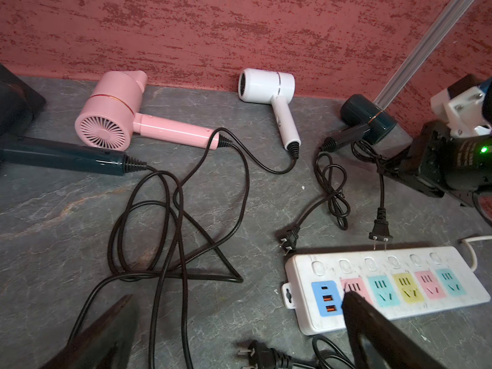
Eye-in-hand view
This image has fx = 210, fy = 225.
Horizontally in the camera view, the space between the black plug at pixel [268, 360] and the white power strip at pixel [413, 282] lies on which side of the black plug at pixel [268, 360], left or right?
Right.
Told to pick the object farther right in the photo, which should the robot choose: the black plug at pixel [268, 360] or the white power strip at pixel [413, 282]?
The white power strip.
